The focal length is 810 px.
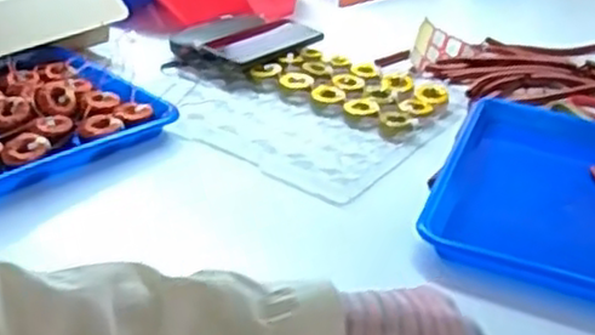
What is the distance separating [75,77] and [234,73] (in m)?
0.192

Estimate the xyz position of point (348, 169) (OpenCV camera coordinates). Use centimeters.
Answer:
(5.2, 0.2, 83.4)

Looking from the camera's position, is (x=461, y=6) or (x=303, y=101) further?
(x=461, y=6)

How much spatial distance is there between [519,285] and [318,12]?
753mm

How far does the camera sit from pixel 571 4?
151.0 centimetres

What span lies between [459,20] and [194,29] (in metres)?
0.599

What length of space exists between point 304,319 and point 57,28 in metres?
0.640

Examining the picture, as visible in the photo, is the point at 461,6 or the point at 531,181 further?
the point at 461,6

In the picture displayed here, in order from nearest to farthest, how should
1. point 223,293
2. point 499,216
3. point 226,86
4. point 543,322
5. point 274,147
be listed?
point 223,293 < point 543,322 < point 499,216 < point 274,147 < point 226,86

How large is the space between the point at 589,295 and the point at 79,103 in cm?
53.7

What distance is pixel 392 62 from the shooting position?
1086 millimetres

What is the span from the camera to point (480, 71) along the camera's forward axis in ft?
3.483

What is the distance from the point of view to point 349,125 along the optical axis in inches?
35.97

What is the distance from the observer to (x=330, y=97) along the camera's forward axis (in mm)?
953

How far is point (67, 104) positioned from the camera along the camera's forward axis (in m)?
0.854

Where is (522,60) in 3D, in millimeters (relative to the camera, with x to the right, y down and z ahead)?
(295, -140, 1066)

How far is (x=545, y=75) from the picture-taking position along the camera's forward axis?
104.4 cm

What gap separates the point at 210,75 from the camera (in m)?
0.985

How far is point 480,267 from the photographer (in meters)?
0.699

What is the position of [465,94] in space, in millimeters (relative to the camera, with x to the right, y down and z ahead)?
(206, -90, 994)

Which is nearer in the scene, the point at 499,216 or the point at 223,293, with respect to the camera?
the point at 223,293

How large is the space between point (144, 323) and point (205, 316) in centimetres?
2.8

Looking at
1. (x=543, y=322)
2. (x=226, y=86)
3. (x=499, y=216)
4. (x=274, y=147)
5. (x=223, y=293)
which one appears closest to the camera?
(x=223, y=293)
